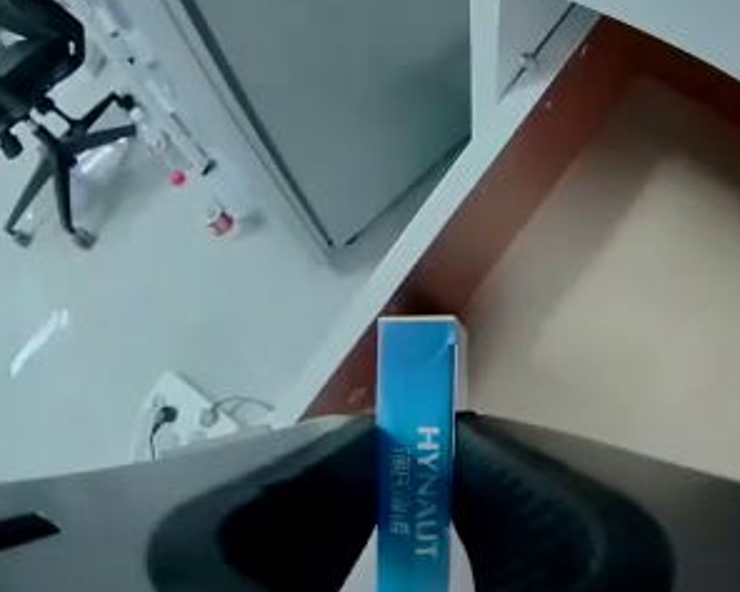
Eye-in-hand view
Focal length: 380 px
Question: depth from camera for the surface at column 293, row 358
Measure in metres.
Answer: 0.855 metres

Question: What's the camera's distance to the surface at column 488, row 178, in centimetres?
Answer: 15.8 centimetres

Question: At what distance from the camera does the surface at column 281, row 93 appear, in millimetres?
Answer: 485 millimetres

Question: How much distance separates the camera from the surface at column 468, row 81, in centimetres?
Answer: 80.2 centimetres

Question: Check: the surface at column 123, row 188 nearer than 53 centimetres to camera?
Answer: No

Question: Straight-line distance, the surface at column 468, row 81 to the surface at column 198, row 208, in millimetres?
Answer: 860 millimetres

